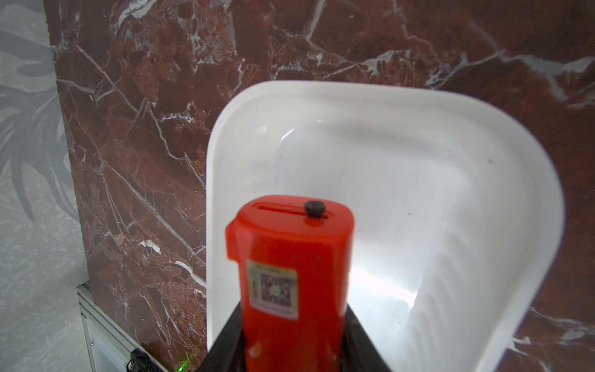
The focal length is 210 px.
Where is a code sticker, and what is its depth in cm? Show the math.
Location: (271, 281)
Endpoints: (248, 284), (297, 295)
Span in pixels = sqrt((297 - 248)^2 + (295 - 284)^2) = 50 px
Physical span ≈ 1.4 cm
Distance = focal length * physical span / span in pixels = 210 * 1.4 / 50 = 5.9 cm
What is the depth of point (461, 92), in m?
0.124
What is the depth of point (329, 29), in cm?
14.7
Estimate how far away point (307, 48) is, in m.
0.156
